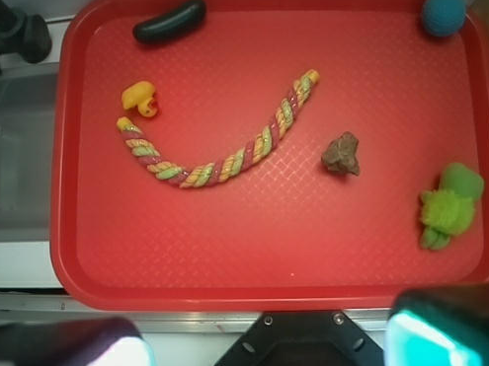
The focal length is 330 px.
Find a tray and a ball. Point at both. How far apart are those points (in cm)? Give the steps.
Tray: at (268, 268), depth ≈ 28.0 cm
Ball: at (444, 12), depth ≈ 26.4 cm
Offset across the image ≈ 26.8 cm
Depth offset = 28.0 - 26.4 = 1.6 cm
Distance = √(offset across the image² + depth offset²) = √(26.8² + 1.6²) = 26.8 cm
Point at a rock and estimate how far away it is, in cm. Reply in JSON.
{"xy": [343, 153], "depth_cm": 26.9}
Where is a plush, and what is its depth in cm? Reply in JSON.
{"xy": [448, 205], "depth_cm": 26.5}
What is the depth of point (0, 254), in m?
0.288
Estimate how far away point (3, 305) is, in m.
0.284
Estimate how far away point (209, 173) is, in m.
0.279
